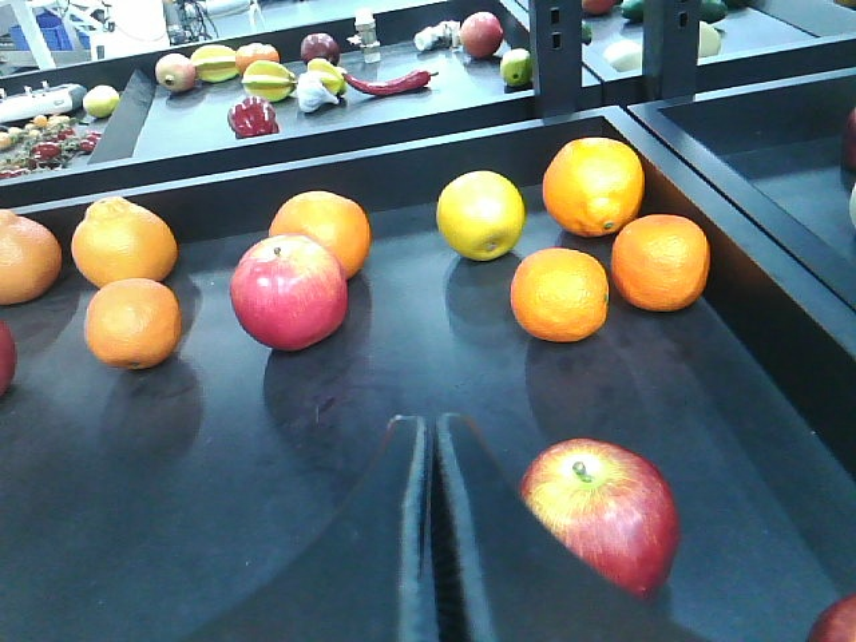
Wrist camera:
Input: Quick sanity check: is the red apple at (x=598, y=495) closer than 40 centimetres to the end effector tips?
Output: yes
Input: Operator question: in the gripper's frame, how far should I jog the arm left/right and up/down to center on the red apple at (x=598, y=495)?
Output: right by 8.1 centimetres, down by 12.4 centimetres
